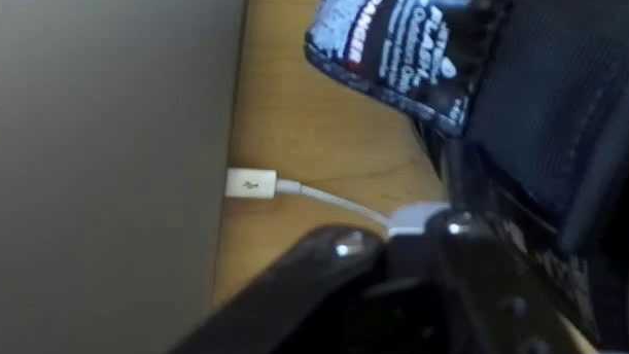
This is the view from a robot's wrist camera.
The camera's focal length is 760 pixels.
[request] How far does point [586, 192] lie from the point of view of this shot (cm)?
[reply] The depth is 13.3 centimetres.
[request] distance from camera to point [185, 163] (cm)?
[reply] Roughly 27.0 centimetres.
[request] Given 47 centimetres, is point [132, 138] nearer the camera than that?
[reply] Yep.
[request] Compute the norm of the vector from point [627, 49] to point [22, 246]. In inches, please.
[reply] Roughly 8.2 inches.
